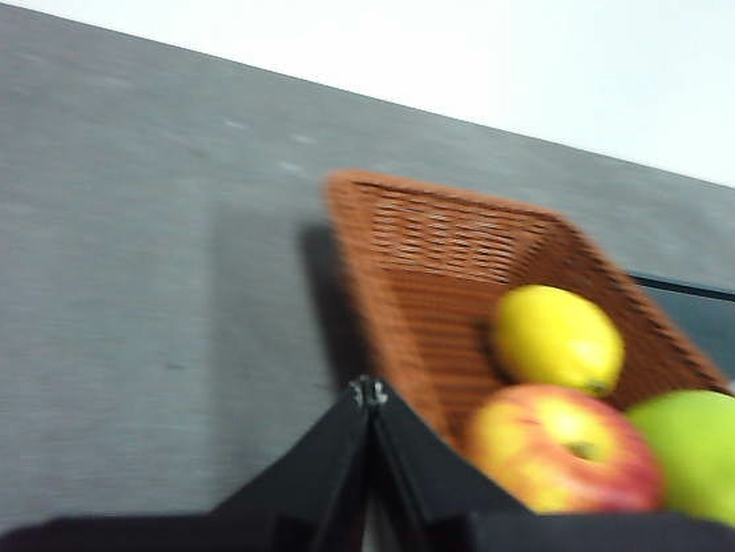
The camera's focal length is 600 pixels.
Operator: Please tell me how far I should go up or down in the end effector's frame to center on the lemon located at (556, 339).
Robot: Down 67mm
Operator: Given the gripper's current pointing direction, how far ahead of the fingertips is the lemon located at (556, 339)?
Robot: 164mm
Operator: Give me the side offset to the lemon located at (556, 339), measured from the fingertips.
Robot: Right 95mm
